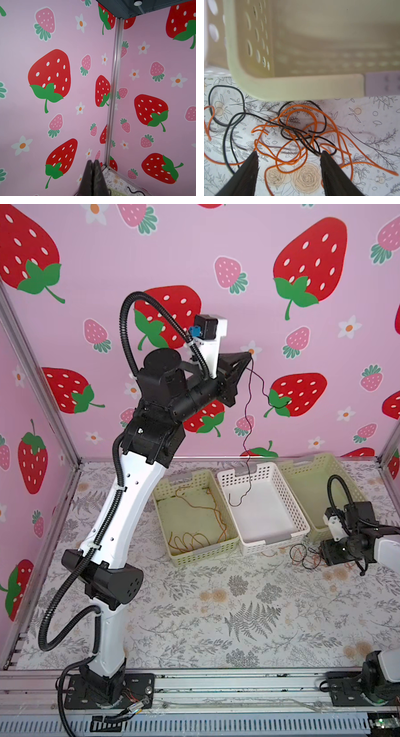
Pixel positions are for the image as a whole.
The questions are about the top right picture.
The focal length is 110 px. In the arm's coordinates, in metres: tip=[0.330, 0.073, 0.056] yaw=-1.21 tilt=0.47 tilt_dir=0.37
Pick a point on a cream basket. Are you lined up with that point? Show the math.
Cream basket: pixel (287, 50)
Going straight down, the gripper lands at: (288, 138)
Offset right in the picture ≈ -0.002 m
Offset up in the picture ≈ 0.100 m
Picture right, in the arm's axes = (cos(yaw), sin(yaw)) = (cos(-1.21), sin(-1.21)) = (0.353, -0.936)
Picture up, in the arm's axes = (-sin(yaw), cos(yaw)) = (0.936, 0.353)
Move = offset right × picture right + offset up × picture up = -0.002 × (0.353, -0.936) + 0.100 × (0.936, 0.353) = (0.093, 0.037) m
New position = tip + move = (0.330, 0.073) + (0.093, 0.037) = (0.423, 0.110) m
Distance to move = √(0.093² + 0.037²) = 0.100 m
Lined up (within 0.02 m)? 0.100 ≥ 0.02, so no
